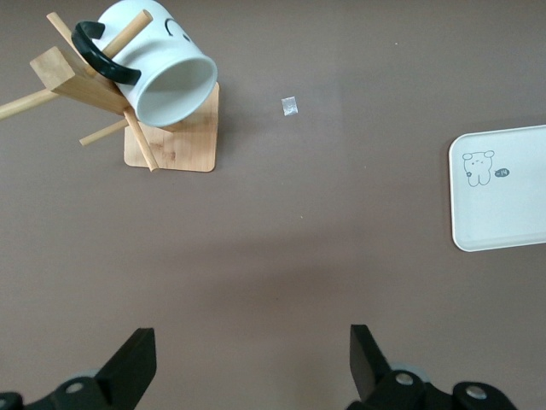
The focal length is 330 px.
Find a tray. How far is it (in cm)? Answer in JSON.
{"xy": [497, 166], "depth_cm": 60.7}
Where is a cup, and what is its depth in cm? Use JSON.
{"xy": [162, 73], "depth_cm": 29.1}
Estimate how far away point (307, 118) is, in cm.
58.8
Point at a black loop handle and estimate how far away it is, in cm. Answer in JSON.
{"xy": [86, 30], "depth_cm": 26.3}
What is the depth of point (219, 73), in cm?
57.4
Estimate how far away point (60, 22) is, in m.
0.31
